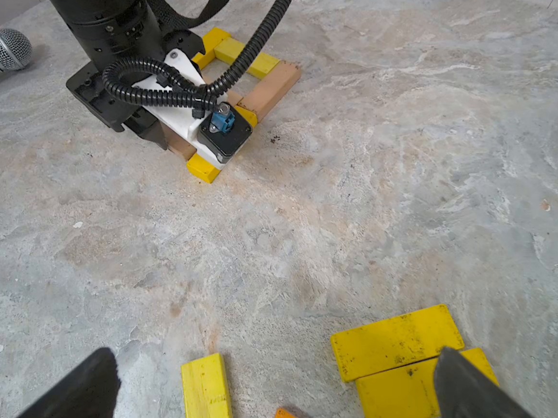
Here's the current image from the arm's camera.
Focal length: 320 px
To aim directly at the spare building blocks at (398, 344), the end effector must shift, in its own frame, down.
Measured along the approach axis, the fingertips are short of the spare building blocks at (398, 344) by 9.8 cm.
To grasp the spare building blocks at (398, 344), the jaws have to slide right.
